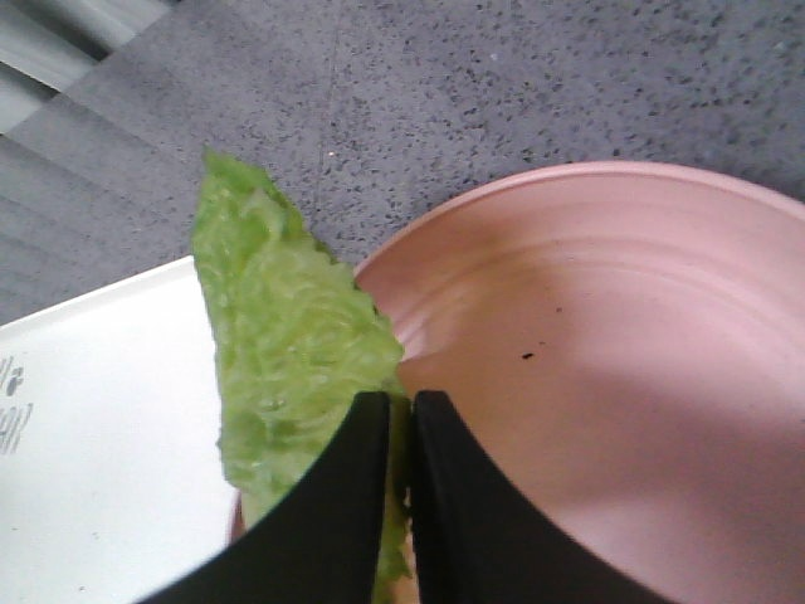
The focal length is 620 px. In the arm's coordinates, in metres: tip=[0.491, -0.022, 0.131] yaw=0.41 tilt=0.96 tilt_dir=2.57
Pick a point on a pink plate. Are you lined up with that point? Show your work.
Pink plate: pixel (605, 313)
Spot straight below the gripper: (557, 470)
Gap right in the image: about 0.019 m
Gap up in the image: about 0.040 m
Image right, in the arm's axes = (cos(yaw), sin(yaw)) = (cos(0.41), sin(0.41)) = (0.917, 0.399)
Image up, in the arm's axes = (-sin(yaw), cos(yaw)) = (-0.399, 0.917)
Move = gap right * image right + gap up * image up = 0.019 * (0.917, 0.399) + 0.040 * (-0.399, 0.917) = (0.001, 0.044) m
Target = tip + move = (0.491, -0.022) + (0.001, 0.044) = (0.492, 0.022) m
Length of the move = sqrt(0.001^2 + 0.044^2) = 0.044 m
Lined up (within 0.02 m)? 0.044 >= 0.02, so no
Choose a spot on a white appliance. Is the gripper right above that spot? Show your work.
White appliance: pixel (116, 496)
Spot straight below the gripper: (557, 470)
Gap right in the image: about -0.217 m
Gap up in the image: about -0.002 m
Image right, in the arm's axes = (cos(yaw), sin(yaw)) = (cos(0.41), sin(0.41)) = (0.917, 0.399)
Image up, in the arm's axes = (-sin(yaw), cos(yaw)) = (-0.399, 0.917)
Move = gap right * image right + gap up * image up = -0.217 * (0.917, 0.399) + (-0.002) * (-0.399, 0.917) = (-0.198, -0.088) m
Target = tip + move = (0.491, -0.022) + (-0.198, -0.088) = (0.293, -0.110) m
Length of the move = sqrt((-0.198)^2 + (-0.088)^2) = 0.217 m
Lined up (within 0.02 m)? 0.217 >= 0.02, so no
